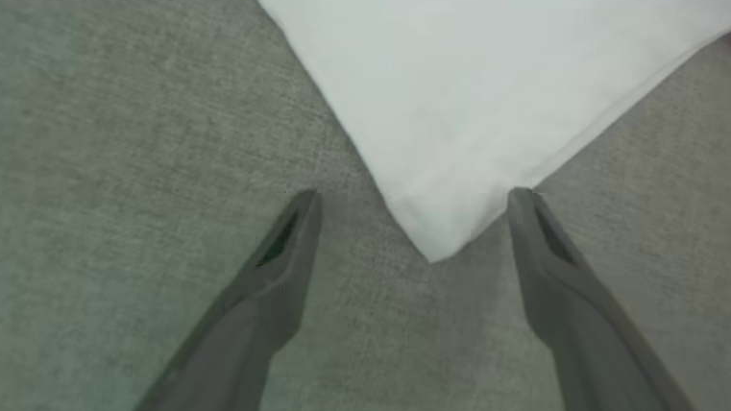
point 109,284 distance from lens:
3.8in
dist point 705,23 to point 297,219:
4.8in
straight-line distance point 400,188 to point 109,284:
2.5in
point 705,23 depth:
4.6in
